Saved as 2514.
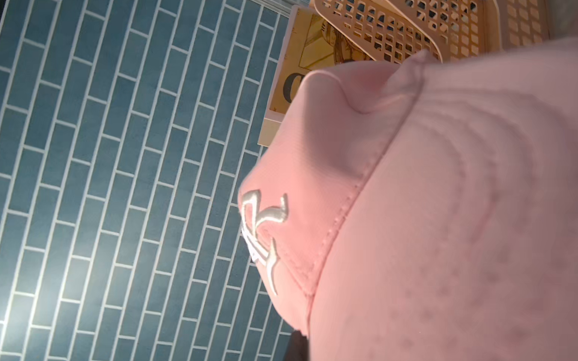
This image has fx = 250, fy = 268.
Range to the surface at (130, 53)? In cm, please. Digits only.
58.2
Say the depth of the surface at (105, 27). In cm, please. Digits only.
57.2
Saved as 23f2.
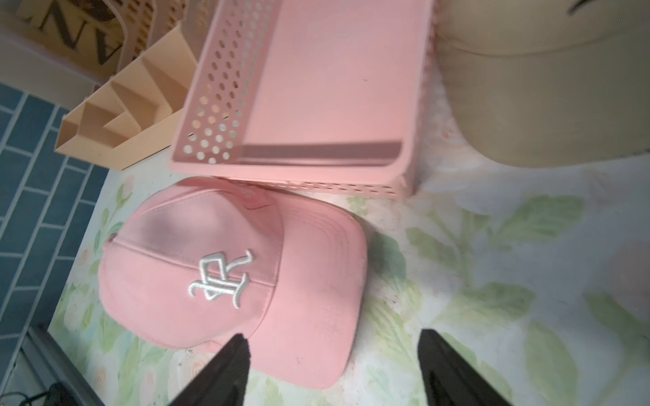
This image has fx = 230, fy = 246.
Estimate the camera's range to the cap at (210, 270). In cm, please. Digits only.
17.9
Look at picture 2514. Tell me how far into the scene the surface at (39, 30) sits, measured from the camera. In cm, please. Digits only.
55.4
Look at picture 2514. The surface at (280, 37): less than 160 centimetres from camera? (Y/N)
Y.
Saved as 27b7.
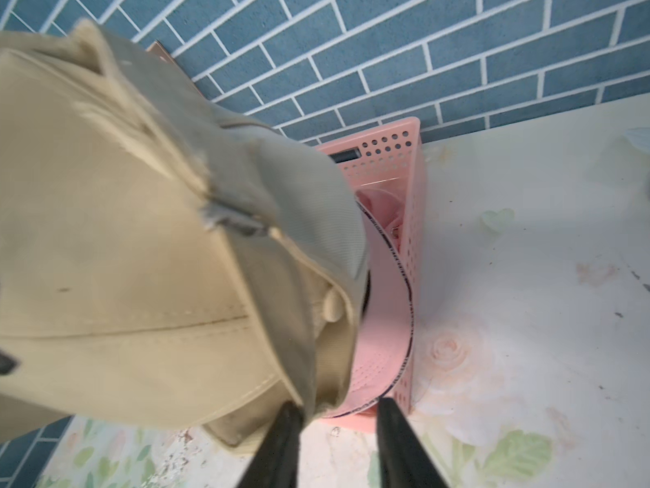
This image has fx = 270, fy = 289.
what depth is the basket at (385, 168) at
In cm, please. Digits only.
43.5
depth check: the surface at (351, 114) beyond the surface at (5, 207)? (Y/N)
Y.
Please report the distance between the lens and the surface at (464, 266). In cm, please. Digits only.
31.9
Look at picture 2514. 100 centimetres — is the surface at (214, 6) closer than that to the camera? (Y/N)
Y.
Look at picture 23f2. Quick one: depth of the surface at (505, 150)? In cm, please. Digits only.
18.0
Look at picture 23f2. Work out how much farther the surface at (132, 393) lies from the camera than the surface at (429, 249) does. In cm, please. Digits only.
11.5
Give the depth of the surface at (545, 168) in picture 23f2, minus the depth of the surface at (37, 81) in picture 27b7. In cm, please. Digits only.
8.7
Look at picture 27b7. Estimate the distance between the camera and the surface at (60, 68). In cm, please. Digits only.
8.4
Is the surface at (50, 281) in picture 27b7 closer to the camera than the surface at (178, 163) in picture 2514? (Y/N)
Y.
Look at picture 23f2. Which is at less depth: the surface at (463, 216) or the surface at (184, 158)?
surface at (463, 216)
